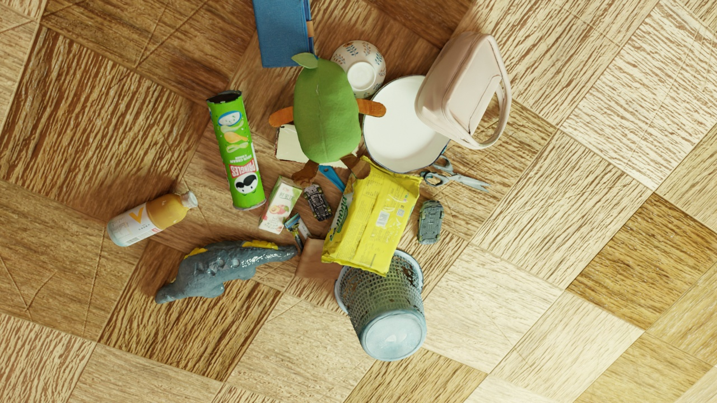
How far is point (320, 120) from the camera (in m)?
0.918
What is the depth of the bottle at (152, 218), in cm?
108.1
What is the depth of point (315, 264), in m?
1.186
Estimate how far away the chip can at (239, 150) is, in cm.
103.8
